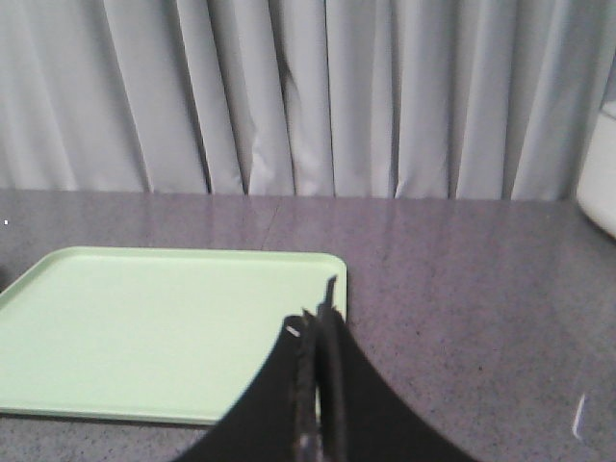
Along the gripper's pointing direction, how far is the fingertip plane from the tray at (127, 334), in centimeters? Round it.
It's 30 centimeters.
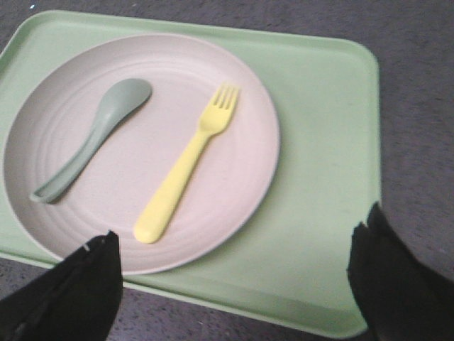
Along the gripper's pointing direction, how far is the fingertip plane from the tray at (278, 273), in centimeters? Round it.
It's 12 centimeters.
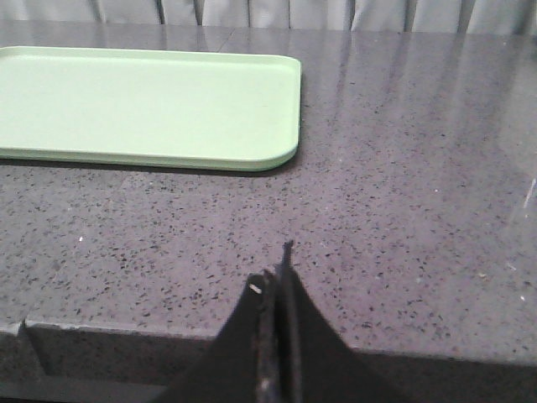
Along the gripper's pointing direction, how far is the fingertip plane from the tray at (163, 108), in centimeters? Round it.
It's 28 centimeters.
